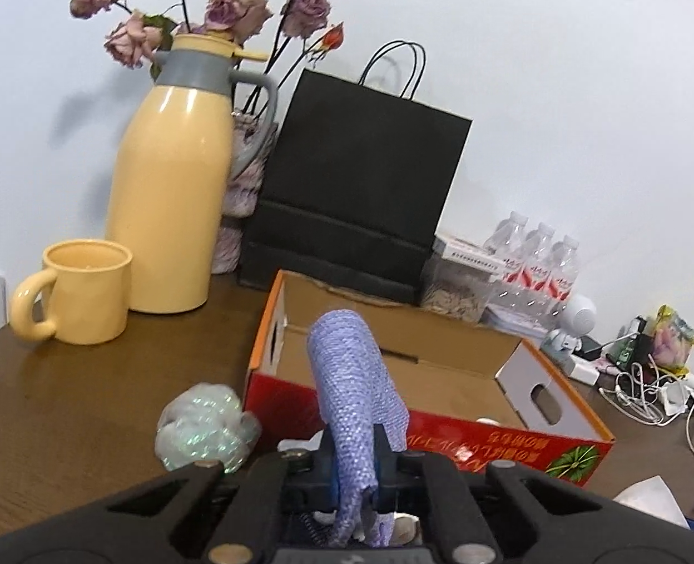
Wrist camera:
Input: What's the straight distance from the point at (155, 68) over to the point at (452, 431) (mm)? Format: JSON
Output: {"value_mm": 516}
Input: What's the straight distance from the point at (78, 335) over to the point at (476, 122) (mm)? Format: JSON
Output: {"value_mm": 656}
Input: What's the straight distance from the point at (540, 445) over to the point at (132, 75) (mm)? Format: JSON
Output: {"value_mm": 792}
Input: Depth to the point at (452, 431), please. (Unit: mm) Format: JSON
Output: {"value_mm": 277}
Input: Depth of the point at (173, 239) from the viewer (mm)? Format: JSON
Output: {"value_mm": 415}
